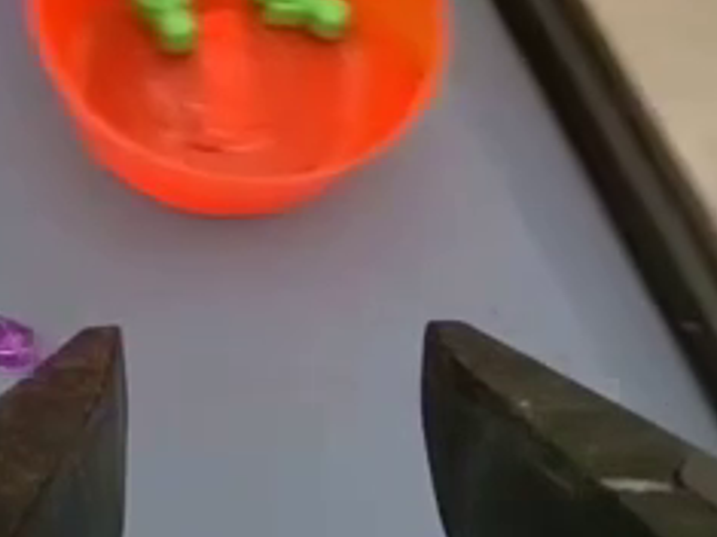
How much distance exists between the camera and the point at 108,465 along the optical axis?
9.0 cm

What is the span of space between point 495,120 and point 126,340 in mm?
143

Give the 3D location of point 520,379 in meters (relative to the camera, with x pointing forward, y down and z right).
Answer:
(0.093, 0.010, 0.014)

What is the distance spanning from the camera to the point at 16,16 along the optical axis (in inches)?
11.89

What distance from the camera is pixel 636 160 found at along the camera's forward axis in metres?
0.327

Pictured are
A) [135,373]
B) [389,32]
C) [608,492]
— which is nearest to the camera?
[608,492]

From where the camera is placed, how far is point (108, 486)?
0.091 metres

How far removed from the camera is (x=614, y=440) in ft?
0.266

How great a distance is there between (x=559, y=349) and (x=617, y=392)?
0.80 inches

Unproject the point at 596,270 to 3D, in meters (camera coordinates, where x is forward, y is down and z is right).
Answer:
(0.324, 0.000, 0.071)

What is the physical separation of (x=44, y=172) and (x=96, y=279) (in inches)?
1.48

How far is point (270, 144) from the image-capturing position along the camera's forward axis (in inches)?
12.09

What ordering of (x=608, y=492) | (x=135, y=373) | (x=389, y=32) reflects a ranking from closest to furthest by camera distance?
(x=608, y=492), (x=135, y=373), (x=389, y=32)

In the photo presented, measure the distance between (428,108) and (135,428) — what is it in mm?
142

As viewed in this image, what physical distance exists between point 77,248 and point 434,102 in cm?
12.8

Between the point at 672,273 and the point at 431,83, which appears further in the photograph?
the point at 672,273

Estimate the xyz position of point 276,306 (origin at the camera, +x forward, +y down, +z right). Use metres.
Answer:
(0.290, 0.011, -0.025)

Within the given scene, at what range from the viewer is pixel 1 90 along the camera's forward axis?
291 millimetres

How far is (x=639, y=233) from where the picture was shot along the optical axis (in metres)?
0.326

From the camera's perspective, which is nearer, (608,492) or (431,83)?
(608,492)

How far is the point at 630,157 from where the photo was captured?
0.326 metres

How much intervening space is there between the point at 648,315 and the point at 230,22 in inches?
6.25
